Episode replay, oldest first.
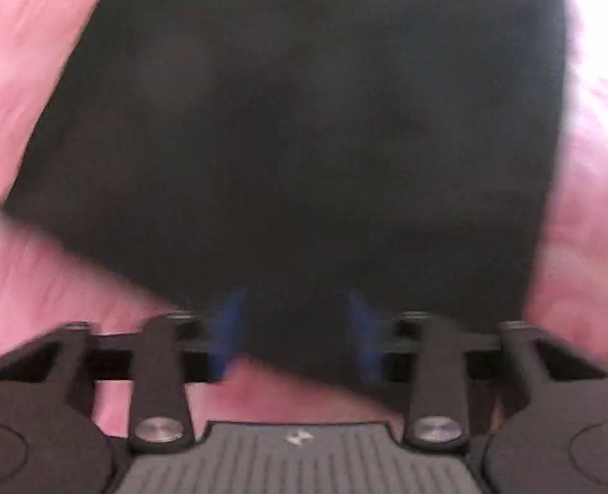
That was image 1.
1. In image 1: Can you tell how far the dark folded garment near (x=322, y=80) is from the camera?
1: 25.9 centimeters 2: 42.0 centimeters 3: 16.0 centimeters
1
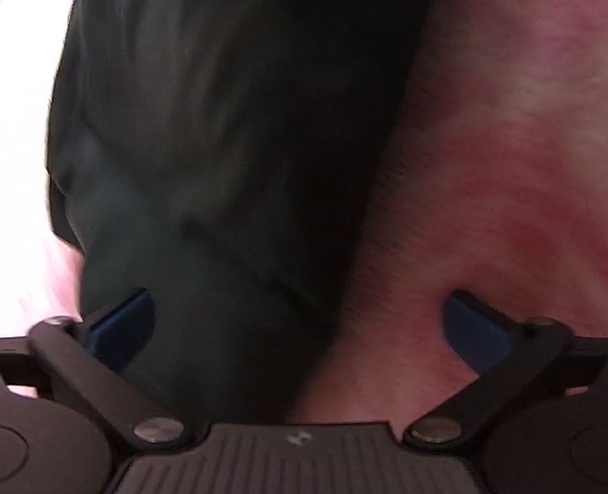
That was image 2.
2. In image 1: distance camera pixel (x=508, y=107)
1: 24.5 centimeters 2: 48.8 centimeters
1
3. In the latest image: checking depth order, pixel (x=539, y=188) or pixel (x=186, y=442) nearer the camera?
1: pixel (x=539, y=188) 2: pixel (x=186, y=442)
2
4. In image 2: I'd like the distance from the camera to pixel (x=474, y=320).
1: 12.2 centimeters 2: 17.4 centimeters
1
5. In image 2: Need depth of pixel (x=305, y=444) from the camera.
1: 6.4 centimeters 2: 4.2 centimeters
1
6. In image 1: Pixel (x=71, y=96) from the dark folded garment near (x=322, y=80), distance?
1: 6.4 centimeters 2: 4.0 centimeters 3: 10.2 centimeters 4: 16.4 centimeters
4
